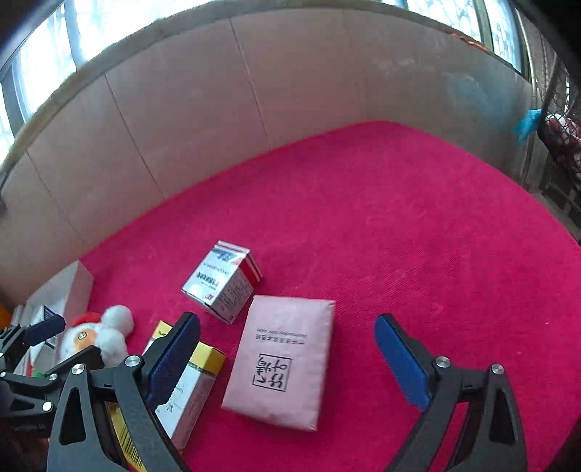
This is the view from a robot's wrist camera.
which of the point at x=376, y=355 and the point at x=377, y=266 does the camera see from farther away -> The point at x=377, y=266.
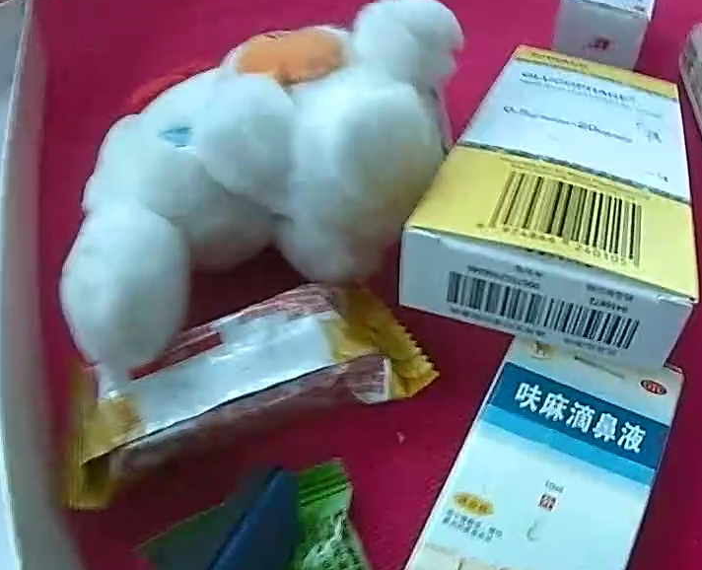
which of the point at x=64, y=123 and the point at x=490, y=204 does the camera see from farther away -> The point at x=64, y=123.
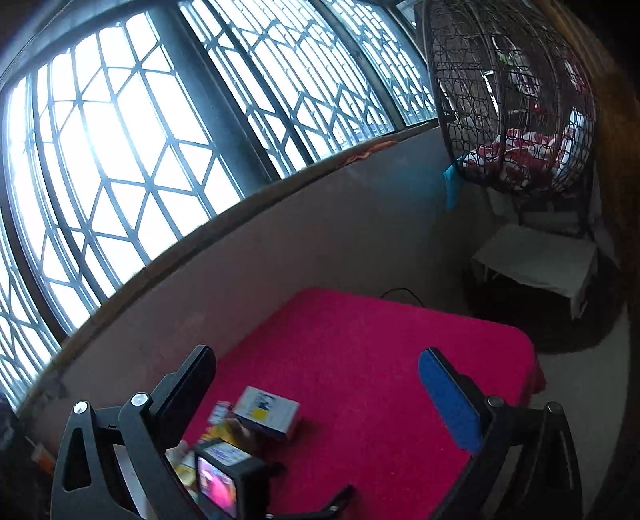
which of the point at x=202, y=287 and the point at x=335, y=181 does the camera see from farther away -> The point at x=335, y=181.
